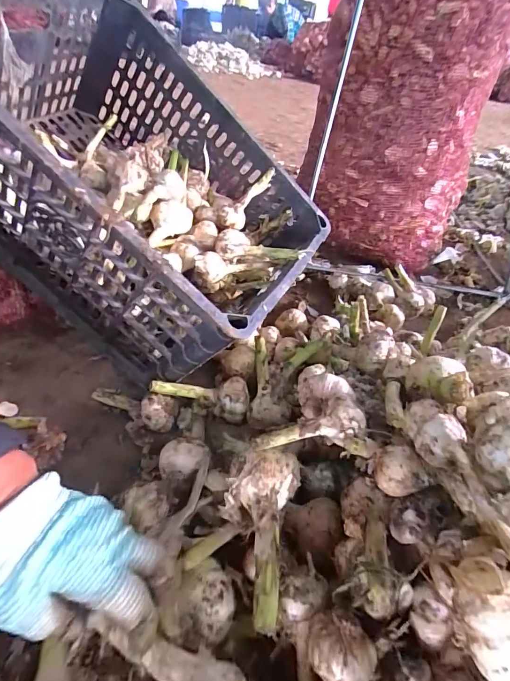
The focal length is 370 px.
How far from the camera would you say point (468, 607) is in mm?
207

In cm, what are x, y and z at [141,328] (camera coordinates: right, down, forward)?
(-13.6, -1.8, 46.1)

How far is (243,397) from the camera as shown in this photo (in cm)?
49.1

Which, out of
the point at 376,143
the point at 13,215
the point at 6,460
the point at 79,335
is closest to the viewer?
the point at 6,460

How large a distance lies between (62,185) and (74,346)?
329 mm

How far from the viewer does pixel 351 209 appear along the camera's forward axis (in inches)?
29.96

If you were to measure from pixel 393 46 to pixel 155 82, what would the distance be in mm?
415

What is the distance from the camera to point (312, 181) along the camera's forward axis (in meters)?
0.799

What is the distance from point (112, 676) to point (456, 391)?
35.7cm

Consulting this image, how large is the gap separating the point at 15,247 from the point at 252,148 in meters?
0.346

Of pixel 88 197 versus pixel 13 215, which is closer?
pixel 88 197

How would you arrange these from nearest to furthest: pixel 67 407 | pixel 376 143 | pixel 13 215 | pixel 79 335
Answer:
pixel 13 215
pixel 67 407
pixel 79 335
pixel 376 143

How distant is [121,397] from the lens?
0.522 m

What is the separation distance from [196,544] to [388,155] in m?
0.701

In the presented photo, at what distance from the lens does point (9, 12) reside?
0.384 meters

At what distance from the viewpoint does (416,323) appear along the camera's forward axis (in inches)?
28.39

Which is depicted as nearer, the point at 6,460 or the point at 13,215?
the point at 6,460

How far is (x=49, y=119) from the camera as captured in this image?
21.94 inches

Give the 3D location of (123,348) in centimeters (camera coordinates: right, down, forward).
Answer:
(-17.6, 0.7, 51.9)

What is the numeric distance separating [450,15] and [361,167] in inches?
10.64

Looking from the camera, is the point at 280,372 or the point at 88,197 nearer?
the point at 88,197

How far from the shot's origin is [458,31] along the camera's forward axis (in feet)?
1.760

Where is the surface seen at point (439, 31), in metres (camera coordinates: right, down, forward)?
(0.305, -0.511, 0.537)
